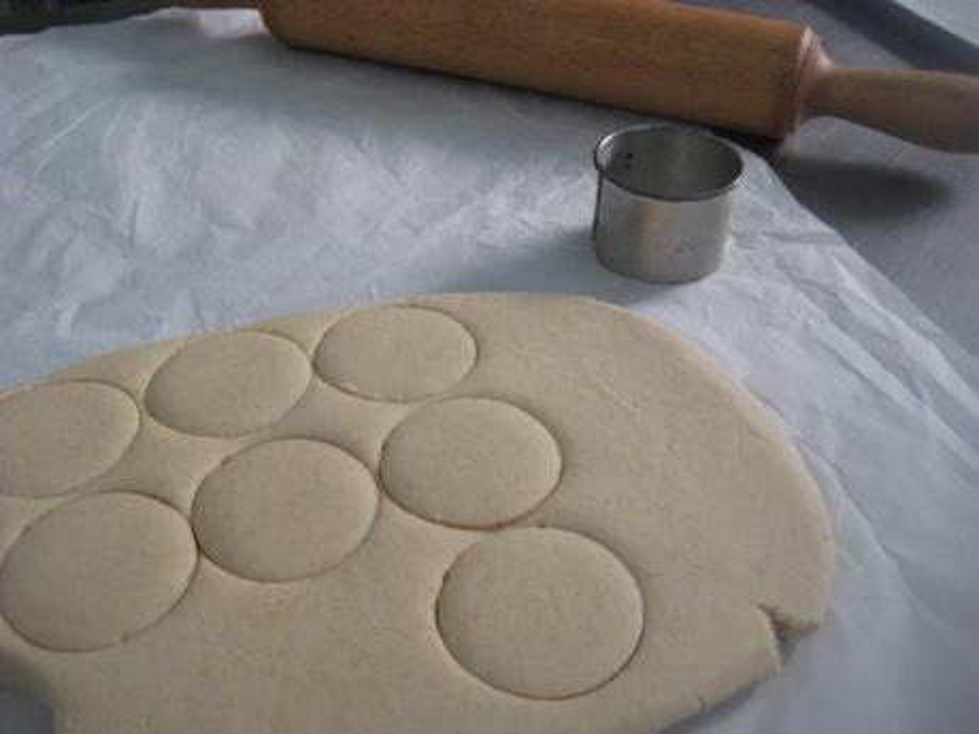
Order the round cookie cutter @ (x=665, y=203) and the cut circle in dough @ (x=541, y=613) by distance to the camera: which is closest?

The cut circle in dough

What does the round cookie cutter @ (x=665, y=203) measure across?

About 7cm

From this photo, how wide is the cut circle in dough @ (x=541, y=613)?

About 7cm

